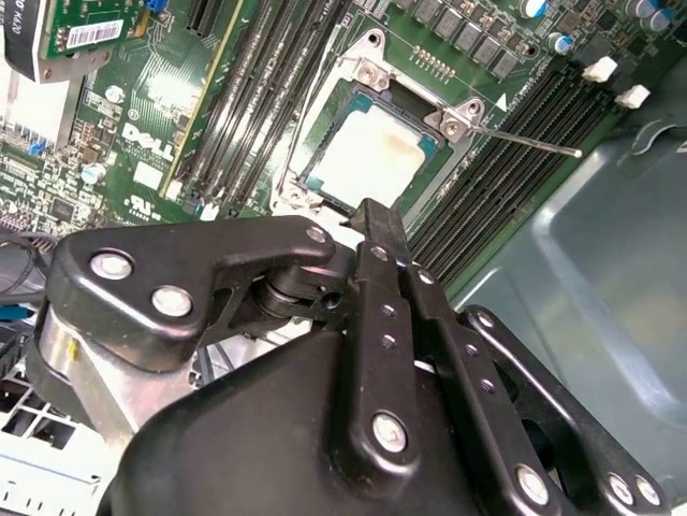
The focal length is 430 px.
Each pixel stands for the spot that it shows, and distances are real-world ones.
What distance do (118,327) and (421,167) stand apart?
17.3cm

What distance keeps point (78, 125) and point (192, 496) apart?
0.218 meters

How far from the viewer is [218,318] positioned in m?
0.096

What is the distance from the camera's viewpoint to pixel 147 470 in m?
0.049

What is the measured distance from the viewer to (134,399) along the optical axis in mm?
64

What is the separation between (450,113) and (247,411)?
173mm

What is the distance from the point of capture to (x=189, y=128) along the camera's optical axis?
0.579 feet

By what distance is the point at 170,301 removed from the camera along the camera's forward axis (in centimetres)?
6.9

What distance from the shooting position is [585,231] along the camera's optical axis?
19.7cm

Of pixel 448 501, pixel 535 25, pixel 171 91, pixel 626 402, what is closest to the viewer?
pixel 448 501

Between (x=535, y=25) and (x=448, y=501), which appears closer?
(x=448, y=501)

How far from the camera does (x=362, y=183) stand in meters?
0.213

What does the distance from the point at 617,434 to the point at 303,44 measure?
0.191m

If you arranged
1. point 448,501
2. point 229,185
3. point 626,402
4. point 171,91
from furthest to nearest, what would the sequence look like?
point 229,185 → point 171,91 → point 626,402 → point 448,501

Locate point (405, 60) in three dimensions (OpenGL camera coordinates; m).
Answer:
(0.028, 0.087, -0.189)

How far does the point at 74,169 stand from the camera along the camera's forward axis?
0.222 m

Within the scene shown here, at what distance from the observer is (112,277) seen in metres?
0.067

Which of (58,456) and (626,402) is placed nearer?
(626,402)

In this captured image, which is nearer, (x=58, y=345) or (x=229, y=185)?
(x=58, y=345)

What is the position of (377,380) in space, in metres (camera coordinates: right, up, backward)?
(0.006, -0.020, -0.070)

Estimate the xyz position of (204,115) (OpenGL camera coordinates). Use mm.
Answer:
(-60, 62, -187)

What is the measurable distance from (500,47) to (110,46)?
0.530ft
